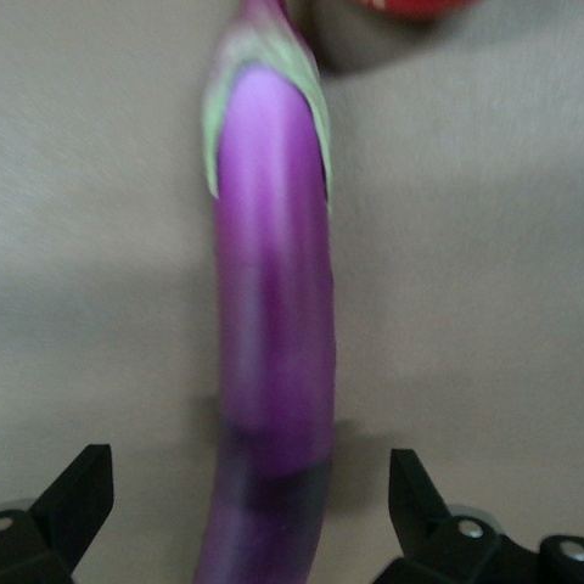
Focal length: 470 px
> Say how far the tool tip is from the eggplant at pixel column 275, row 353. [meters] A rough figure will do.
0.06m
